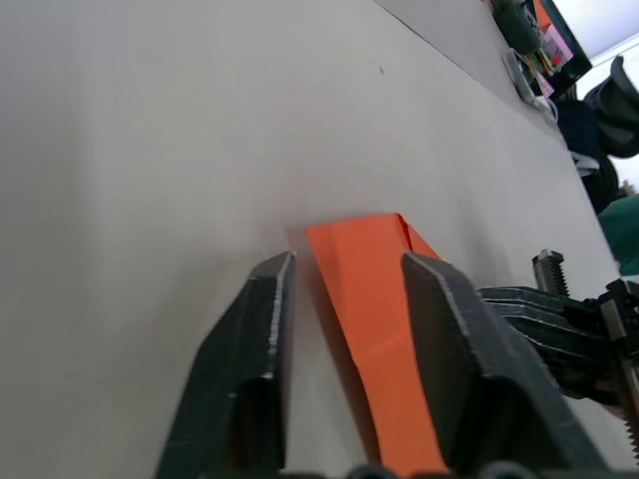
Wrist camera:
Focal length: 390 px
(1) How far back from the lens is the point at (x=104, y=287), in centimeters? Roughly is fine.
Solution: 9
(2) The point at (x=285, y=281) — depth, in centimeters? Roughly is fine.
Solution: 8
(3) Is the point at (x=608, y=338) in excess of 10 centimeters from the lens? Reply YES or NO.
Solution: YES
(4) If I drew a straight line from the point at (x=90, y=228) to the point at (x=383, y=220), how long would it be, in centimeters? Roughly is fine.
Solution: 11
